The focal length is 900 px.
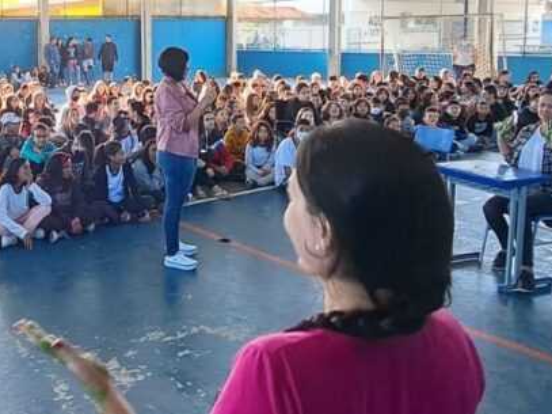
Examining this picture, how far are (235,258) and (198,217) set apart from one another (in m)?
1.55

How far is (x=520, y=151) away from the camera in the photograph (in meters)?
5.90

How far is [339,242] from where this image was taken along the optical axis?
1135 millimetres

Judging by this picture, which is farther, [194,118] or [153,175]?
[153,175]

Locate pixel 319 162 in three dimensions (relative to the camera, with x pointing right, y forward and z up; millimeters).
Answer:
(55, 1136, 56)

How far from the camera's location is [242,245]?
700 centimetres

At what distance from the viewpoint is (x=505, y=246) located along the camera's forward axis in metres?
6.05

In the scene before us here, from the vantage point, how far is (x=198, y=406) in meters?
4.03

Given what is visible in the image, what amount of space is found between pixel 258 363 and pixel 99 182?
691cm

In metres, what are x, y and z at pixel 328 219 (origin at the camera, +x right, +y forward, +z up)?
(0.07, 1.14, -0.02)

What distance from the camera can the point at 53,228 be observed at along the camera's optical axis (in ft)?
23.9

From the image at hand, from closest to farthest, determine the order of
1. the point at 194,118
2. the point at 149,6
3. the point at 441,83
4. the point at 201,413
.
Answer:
1. the point at 201,413
2. the point at 194,118
3. the point at 441,83
4. the point at 149,6

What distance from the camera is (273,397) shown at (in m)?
1.10

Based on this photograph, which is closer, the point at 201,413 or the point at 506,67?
the point at 201,413

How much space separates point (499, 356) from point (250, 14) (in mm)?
27520

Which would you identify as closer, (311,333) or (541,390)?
(311,333)

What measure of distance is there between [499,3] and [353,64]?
7.15 metres

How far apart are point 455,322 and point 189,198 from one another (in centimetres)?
769

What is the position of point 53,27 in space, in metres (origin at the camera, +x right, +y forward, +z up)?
(-5.88, 24.46, 4.75)

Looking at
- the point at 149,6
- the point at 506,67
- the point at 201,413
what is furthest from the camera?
the point at 149,6

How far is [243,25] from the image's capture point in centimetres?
3039

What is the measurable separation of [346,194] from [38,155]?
25.0 ft

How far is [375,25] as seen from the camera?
2818 centimetres
